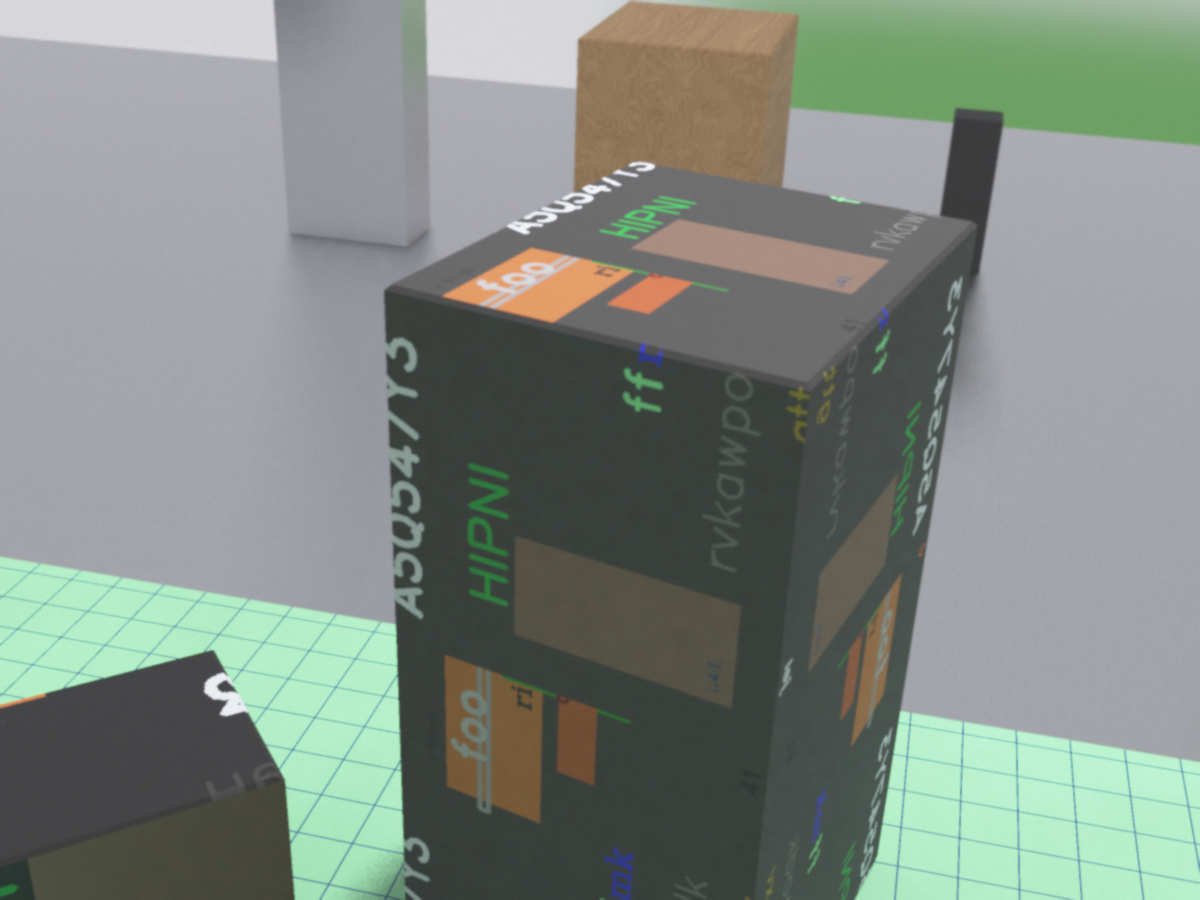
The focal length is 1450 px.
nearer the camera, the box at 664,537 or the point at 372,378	The box at 664,537
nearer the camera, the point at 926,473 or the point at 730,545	The point at 730,545
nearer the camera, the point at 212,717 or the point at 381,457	The point at 212,717
